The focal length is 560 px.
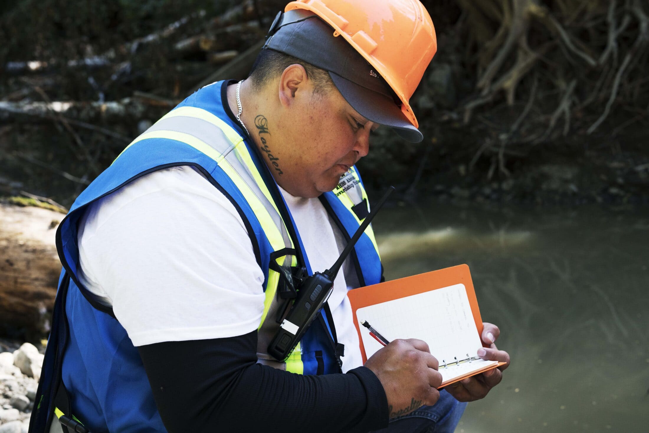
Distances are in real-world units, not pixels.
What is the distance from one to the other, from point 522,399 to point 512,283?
1.13 meters

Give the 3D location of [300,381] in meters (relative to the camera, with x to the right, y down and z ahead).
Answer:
(-0.05, 0.32, 1.10)

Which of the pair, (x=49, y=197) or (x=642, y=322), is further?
(x=49, y=197)

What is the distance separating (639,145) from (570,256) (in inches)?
78.7

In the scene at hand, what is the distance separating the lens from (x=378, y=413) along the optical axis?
114cm

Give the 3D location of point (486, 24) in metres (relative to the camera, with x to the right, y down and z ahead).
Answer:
(1.68, -1.99, 5.85)

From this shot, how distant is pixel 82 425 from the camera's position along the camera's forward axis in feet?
3.80

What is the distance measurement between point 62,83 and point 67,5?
3.20ft

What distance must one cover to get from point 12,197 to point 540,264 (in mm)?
3059

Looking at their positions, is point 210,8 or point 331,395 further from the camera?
point 210,8

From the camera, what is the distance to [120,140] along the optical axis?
592cm

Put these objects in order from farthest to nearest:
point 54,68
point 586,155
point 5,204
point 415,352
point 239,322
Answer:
point 54,68, point 586,155, point 5,204, point 415,352, point 239,322

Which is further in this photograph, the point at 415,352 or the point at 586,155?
the point at 586,155

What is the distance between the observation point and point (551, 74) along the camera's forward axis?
5.55m

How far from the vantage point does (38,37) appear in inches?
257

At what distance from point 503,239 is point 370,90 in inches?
122

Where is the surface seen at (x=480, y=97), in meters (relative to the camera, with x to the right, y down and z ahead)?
(1.55, -1.18, 5.58)

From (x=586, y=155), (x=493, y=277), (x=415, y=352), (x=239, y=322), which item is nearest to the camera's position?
(x=239, y=322)

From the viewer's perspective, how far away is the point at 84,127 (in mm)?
6008

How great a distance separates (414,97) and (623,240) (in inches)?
108

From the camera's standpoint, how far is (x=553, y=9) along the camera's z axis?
18.3 ft

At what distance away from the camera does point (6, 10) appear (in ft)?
26.5

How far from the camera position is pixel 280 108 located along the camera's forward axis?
1.22 m
